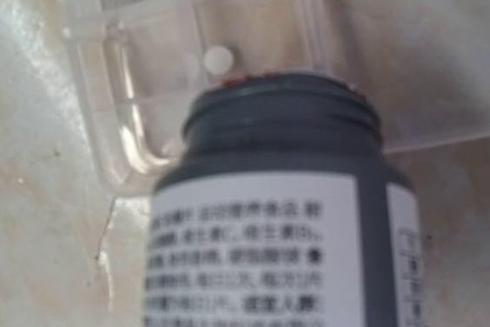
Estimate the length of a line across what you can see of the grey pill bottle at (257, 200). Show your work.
True span ~ 4.5 cm
Edge pixels: (153, 200), (414, 200)
Apparent span = 414 - 153 = 261 px
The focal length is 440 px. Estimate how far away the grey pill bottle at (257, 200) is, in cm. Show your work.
Depth = focal length * true span / apparent span = 440 * 4.5 / 261 = 7.6 cm
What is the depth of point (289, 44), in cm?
12.9
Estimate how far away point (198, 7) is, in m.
0.129
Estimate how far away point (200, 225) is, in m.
0.063
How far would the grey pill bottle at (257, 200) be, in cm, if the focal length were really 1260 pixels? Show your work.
Depth = focal length * true span / apparent span = 1260 * 4.5 / 261 = 21.7 cm
